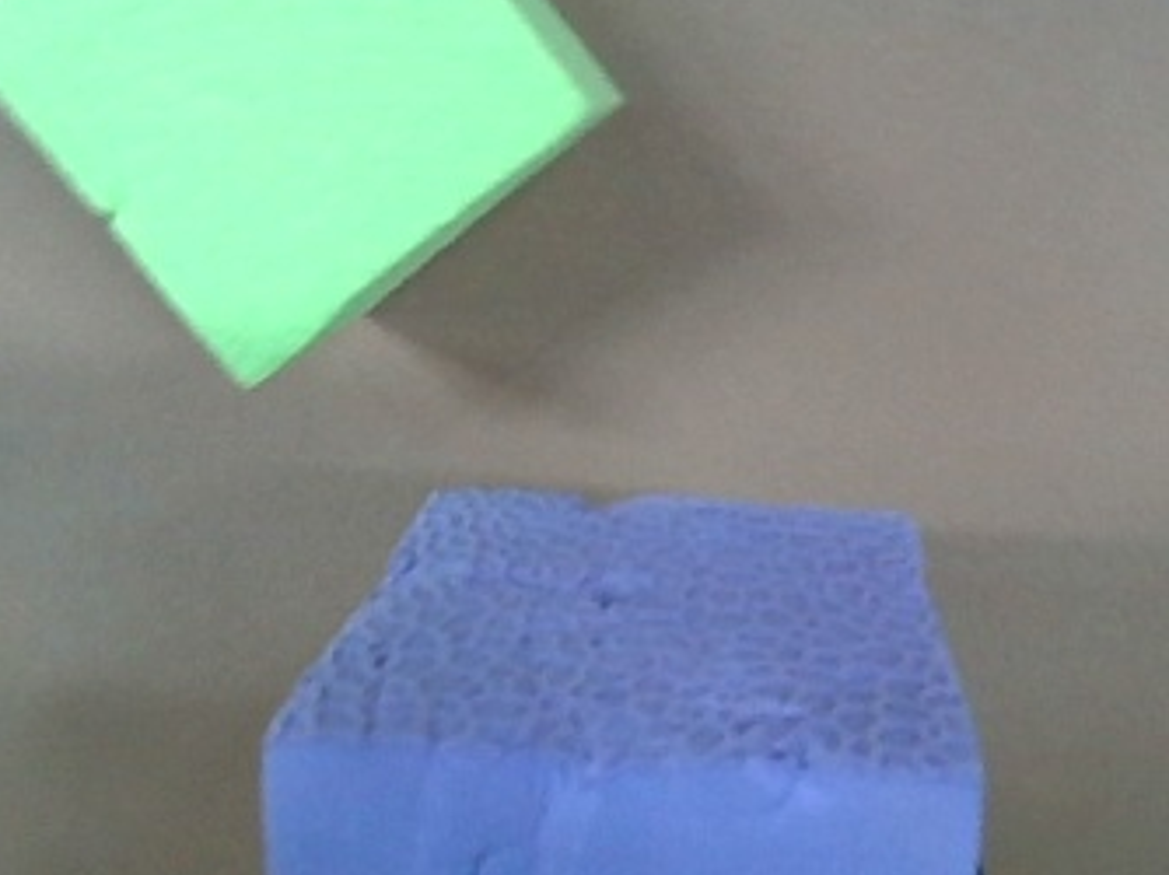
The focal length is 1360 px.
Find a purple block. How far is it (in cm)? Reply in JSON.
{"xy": [628, 778], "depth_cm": 10.9}
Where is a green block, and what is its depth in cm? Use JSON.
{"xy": [285, 61], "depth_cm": 16.5}
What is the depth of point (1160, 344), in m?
0.236
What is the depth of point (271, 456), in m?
0.239
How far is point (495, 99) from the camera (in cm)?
16.7
